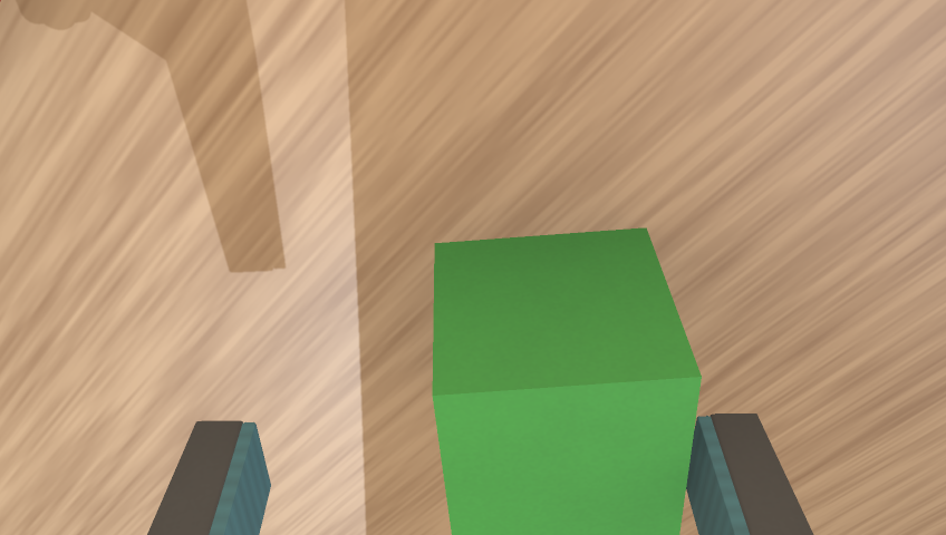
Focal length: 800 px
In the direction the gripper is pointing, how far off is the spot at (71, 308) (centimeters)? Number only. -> 2.5
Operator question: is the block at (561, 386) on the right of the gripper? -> Yes.
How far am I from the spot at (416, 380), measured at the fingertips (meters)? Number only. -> 0.031
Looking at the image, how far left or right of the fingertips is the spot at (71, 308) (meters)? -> left: 0.068
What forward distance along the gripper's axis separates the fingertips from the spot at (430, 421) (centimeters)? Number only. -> 2.7
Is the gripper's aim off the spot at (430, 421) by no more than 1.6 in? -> Yes.
